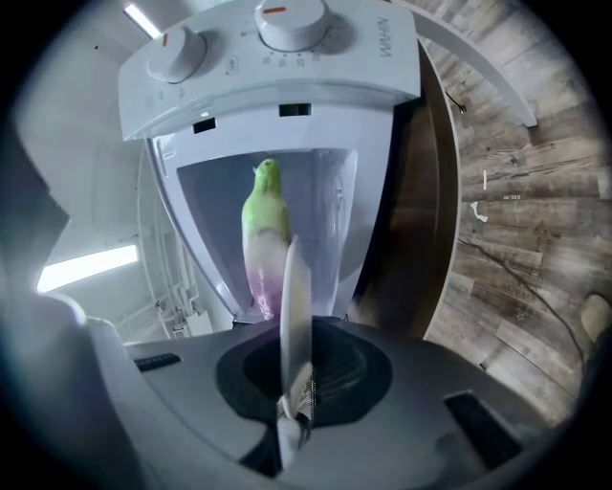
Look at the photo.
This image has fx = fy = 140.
From where the picture was taken, the spot at pixel (422, 322) is about 10.1 cm away.
From where the picture was taken, the spot at pixel (252, 277) is about 10.0 cm away.
From where the picture was taken, the spot at pixel (439, 204) is about 8.0 cm away.
From where the picture was taken, the spot at pixel (331, 310) is about 25.2 cm away.
From where the picture was taken, the spot at pixel (395, 283) is about 13.6 cm away.
From where the picture was taken, the spot at pixel (273, 123) is about 9.3 cm away.
In camera coordinates, the spot at pixel (414, 201) has a depth of 10.4 cm.
